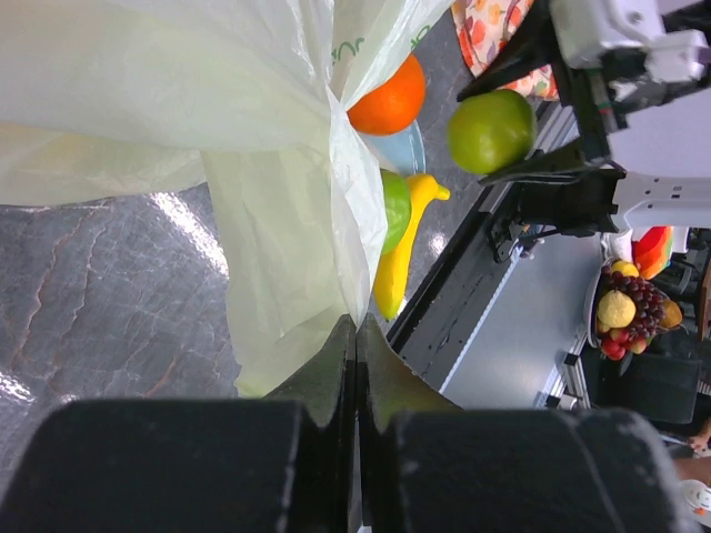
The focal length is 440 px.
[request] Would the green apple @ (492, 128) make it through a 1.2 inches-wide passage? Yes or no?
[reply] no
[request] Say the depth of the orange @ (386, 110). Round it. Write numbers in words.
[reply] thirteen inches
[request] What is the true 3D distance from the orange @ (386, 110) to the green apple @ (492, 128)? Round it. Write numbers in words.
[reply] three inches
